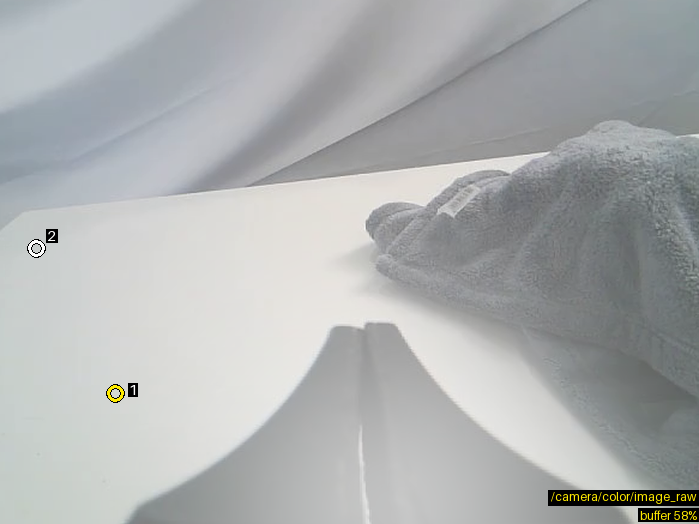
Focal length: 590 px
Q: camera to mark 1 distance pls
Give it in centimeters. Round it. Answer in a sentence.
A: It's 45 cm away.
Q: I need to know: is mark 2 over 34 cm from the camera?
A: Yes
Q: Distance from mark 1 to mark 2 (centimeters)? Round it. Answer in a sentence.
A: That's roughly 33 cm.
